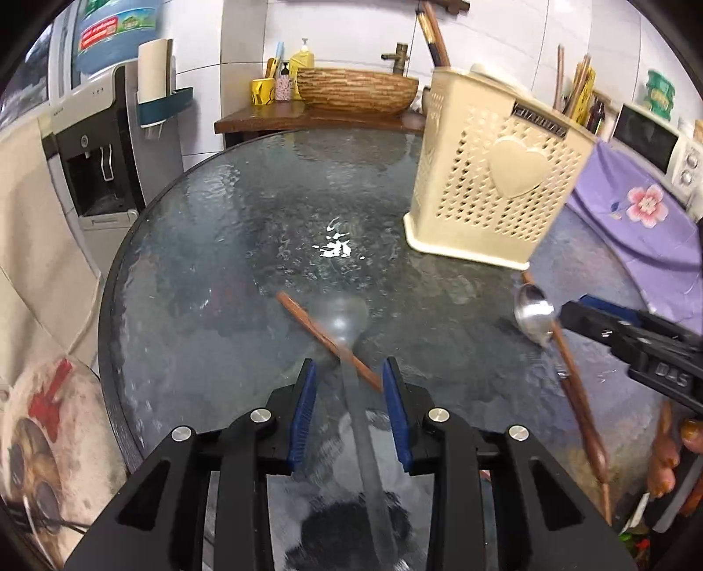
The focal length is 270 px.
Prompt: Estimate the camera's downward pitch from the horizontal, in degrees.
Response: 46°

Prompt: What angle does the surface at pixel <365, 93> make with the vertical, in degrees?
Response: 13°

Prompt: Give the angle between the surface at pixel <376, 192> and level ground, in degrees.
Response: 0°

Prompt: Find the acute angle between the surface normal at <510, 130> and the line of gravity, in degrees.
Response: 90°

